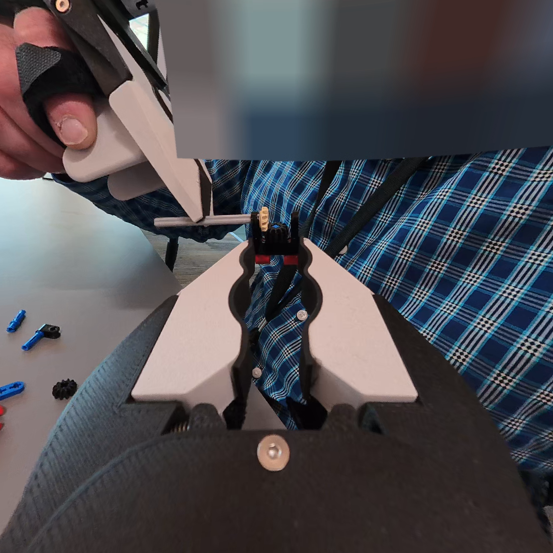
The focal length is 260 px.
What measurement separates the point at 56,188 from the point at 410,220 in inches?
24.83

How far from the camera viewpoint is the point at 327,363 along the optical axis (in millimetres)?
71

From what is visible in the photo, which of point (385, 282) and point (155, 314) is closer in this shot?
point (155, 314)

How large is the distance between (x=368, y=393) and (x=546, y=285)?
5.65 inches

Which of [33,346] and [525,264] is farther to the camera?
[33,346]

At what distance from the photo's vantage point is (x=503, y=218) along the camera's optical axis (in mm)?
150

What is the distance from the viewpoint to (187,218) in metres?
0.136

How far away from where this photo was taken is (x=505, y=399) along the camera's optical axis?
151mm

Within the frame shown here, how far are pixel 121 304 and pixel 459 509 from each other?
311mm

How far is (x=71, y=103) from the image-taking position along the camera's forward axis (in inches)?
4.68

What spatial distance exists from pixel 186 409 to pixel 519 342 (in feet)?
0.566

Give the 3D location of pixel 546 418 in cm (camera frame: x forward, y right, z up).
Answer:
(14.6, 14.7, -7.7)

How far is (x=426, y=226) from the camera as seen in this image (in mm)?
173

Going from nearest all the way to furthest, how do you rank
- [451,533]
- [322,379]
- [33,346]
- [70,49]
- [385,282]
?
[451,533], [322,379], [70,49], [385,282], [33,346]

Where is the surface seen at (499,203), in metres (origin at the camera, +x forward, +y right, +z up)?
(0.151, 0.129, 0.042)

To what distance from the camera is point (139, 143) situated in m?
0.118

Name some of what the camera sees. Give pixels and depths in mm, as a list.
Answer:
- axle [233, 220]: 130 mm
- grey table [29, 261]: 299 mm
- tan gear [263, 218]: 132 mm
- black gear [64, 388]: 183 mm
- blue link [7, 390]: 173 mm

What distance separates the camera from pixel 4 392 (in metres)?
0.172
